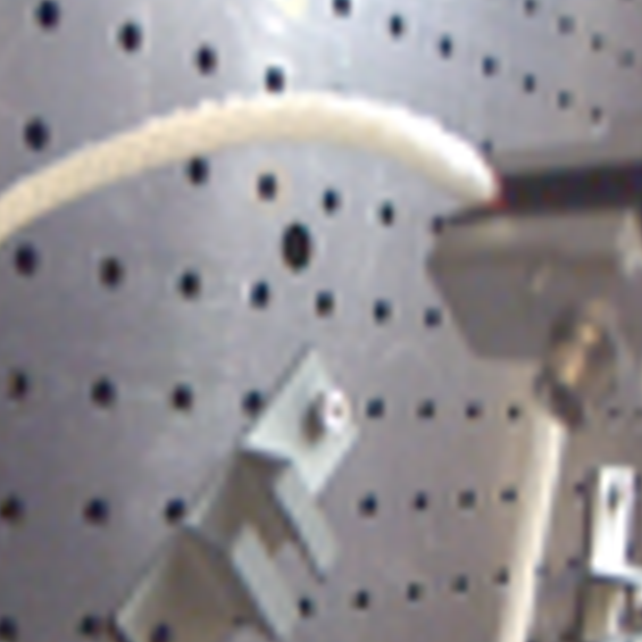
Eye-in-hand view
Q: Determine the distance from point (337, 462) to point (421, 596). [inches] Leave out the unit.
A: 2.2
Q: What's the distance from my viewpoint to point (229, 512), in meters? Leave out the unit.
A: 0.246
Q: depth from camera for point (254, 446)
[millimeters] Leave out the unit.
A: 247
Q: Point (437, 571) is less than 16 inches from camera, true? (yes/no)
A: yes
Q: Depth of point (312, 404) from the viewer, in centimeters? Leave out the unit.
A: 26.5
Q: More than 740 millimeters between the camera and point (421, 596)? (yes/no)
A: no
